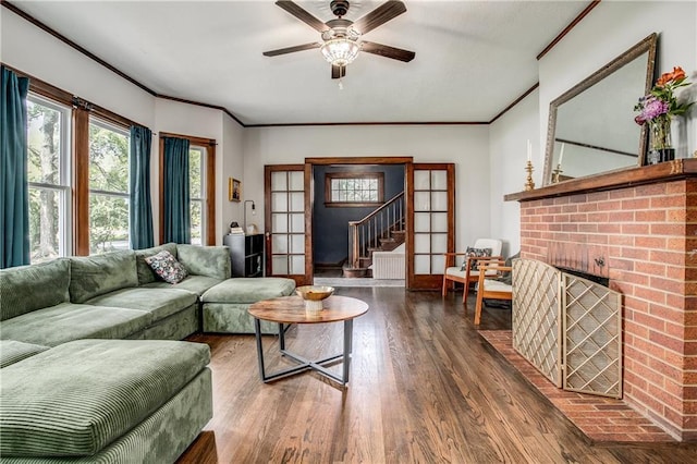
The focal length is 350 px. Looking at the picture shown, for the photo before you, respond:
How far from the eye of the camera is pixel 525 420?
1.91 metres

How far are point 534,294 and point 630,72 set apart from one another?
1581 millimetres

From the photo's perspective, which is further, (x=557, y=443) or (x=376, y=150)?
(x=376, y=150)

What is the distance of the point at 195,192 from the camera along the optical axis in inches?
191

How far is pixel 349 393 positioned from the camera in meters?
2.22

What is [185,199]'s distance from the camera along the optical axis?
14.9 ft

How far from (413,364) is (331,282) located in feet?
12.7

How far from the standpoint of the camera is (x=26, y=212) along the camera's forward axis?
263cm

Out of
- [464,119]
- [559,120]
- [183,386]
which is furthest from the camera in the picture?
[464,119]

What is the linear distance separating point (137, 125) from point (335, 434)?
3.99 m

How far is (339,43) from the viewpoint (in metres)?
2.38

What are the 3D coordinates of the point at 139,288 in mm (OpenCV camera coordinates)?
(-2000, 538, 3352)

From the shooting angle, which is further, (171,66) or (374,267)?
(374,267)

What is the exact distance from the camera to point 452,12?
2602mm

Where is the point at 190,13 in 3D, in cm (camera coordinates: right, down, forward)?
(-120, -166, 265)

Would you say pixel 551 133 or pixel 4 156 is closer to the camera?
pixel 4 156

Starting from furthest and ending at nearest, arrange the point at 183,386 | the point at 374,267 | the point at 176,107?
1. the point at 374,267
2. the point at 176,107
3. the point at 183,386

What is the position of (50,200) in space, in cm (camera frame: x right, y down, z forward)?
(-262, -27, 307)

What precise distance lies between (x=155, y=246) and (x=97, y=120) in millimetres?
1504

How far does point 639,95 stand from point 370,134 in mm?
3861

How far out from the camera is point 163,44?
10.2ft

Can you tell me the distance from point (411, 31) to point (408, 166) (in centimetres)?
282

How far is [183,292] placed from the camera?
322 centimetres
